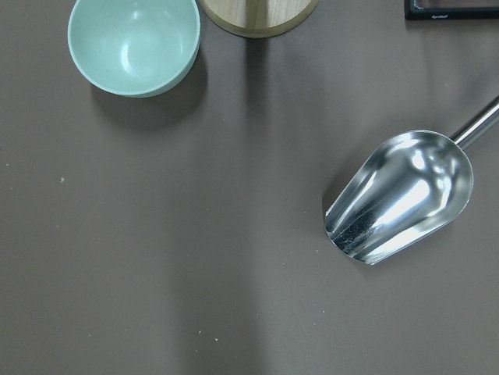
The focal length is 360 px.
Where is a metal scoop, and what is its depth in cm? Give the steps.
Location: (413, 187)
Opposite edges: (396, 136), (445, 223)
Size in pixels = √((445 − 396)² + (223 − 136)²) = 100 px
Physical size ≈ 9.6 cm
Depth = focal length × physical size / size in pixels = 360 × 9.6 / 100 = 34.6 cm
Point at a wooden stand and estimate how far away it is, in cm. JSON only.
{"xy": [250, 19], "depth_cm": 39.8}
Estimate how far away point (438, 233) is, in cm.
37.6
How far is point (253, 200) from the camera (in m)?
0.39
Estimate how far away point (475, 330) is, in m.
0.37
